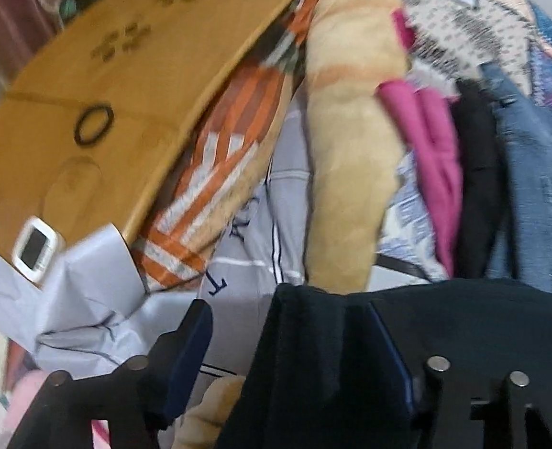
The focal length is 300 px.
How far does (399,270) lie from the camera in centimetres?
15.2

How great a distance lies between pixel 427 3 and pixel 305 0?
17.3 centimetres

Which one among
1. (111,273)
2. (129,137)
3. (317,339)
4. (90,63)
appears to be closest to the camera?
(317,339)

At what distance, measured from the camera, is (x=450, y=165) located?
166 mm

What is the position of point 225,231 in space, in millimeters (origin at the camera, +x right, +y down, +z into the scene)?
(-38, 5, 218)

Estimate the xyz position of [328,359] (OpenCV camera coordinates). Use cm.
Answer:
(2.1, 5.6, 11.2)

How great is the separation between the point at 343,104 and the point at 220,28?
179 mm

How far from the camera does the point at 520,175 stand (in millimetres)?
136

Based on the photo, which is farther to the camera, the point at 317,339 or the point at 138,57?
the point at 138,57

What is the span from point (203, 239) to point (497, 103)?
0.256 metres

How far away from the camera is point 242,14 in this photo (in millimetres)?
277

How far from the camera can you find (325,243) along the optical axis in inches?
6.47

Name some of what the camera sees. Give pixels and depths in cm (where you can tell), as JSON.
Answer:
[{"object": "wooden lap desk", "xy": [105, 85], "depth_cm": 22.5}, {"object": "dark navy pants", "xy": [494, 329]}]

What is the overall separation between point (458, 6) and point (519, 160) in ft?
0.911

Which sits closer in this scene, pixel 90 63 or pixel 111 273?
pixel 111 273

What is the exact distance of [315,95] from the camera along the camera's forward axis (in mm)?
211

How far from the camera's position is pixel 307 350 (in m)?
0.115

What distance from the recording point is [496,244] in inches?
5.36
